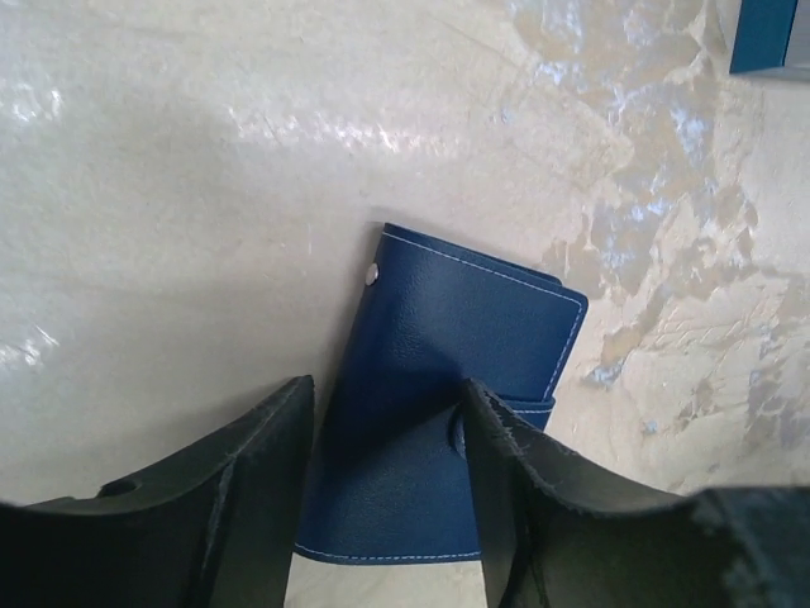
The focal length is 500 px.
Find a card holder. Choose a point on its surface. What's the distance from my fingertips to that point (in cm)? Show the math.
Where the fingertips would meet: at (385, 389), depth ≈ 14.8 cm
Card holder: at (451, 313), depth ≈ 14.9 cm
Ahead = object depth − fingertip depth = 14.9 − 14.8 = 0.1 cm
Right of the fingertips ≈ 2.0 cm
Down from the fingertips ≈ -2.3 cm
Distance = √(ahead² + right² + down²) = √(0.1² + 2.0² + (-2.3)²) = 3.0 cm
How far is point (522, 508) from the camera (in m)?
0.072
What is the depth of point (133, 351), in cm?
12.8
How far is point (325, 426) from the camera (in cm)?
14.7
